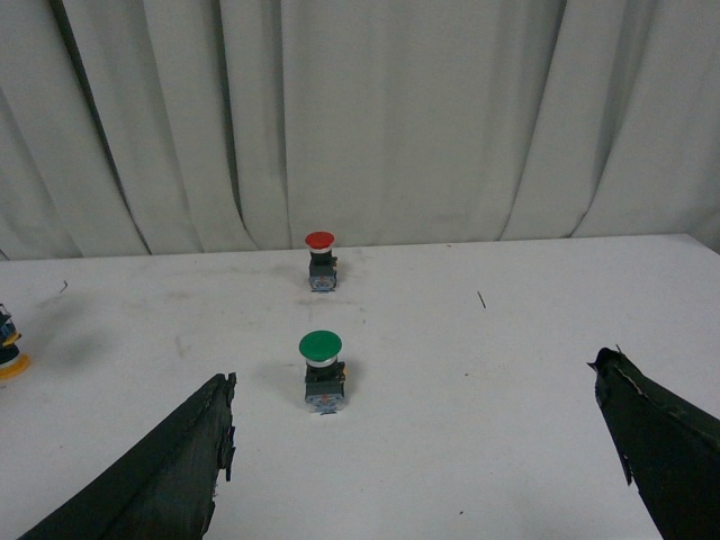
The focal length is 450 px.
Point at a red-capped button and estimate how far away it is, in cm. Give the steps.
Pixel: (318, 241)
Edge pixels: (305, 240), (333, 240)
Span in pixels = 333 - 305 = 28 px
Actual span ~ 3.7 cm
Depth = focal length * actual span / span in pixels = 450 * 3.7 / 28 = 59.5 cm
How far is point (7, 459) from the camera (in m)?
0.395
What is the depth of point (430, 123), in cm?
59.1
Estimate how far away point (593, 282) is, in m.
0.612
